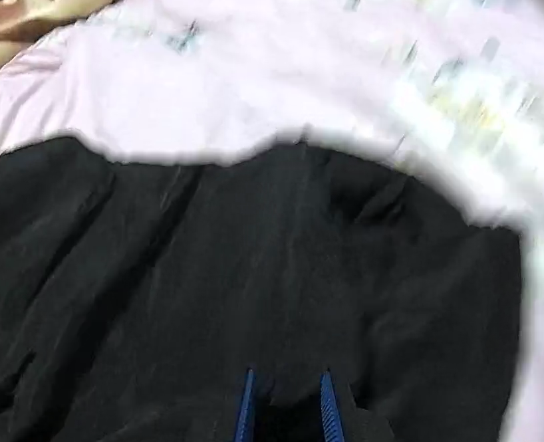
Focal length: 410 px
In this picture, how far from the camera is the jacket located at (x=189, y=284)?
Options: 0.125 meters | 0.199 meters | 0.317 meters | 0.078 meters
0.199 meters
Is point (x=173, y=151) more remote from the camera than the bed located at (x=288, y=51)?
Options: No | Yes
No
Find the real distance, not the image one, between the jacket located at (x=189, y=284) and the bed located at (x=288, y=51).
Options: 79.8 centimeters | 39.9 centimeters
39.9 centimeters
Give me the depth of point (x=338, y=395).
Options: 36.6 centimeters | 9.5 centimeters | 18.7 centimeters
9.5 centimeters
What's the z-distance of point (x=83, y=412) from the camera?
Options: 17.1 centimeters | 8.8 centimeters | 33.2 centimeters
17.1 centimeters
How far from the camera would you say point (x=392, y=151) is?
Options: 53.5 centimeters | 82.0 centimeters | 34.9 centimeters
34.9 centimeters
